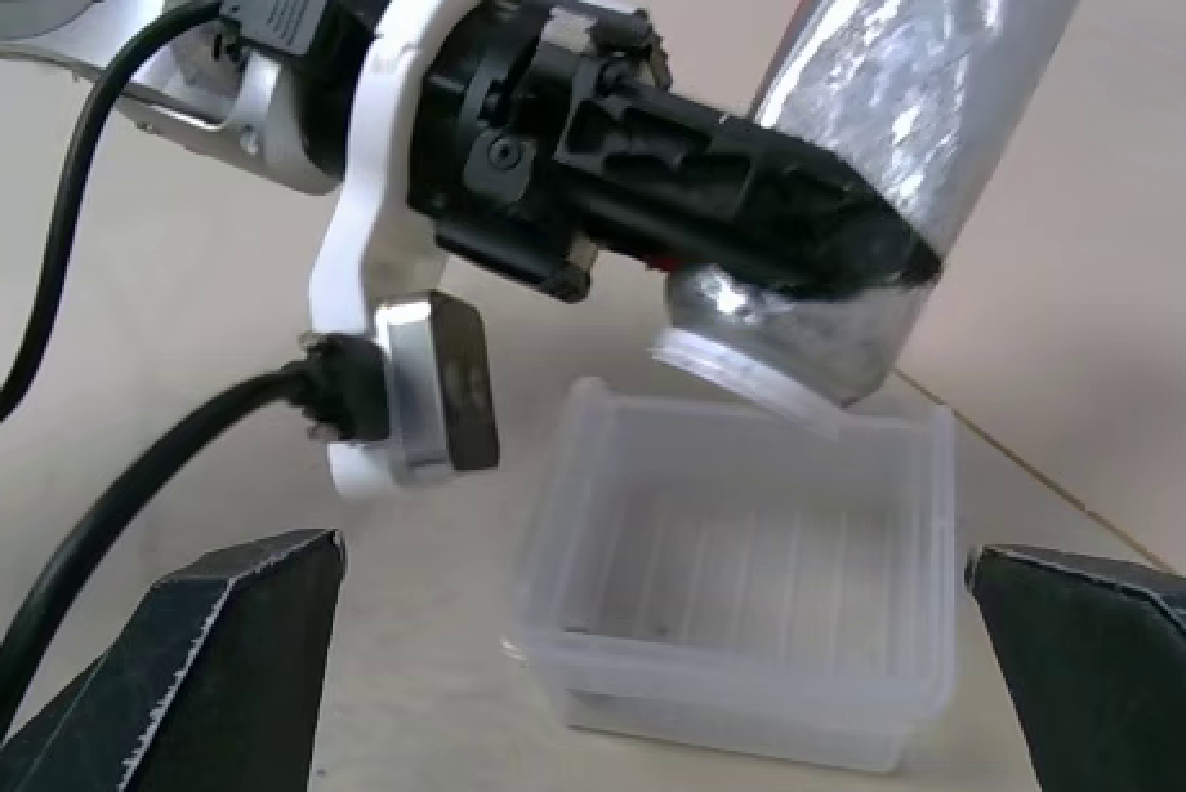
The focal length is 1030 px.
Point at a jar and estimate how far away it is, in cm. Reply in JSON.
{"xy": [901, 55], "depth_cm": 19.5}
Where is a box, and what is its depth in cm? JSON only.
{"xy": [746, 584], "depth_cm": 27.9}
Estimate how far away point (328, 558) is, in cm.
9.8
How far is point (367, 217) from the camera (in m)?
0.197
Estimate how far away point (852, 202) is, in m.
0.189
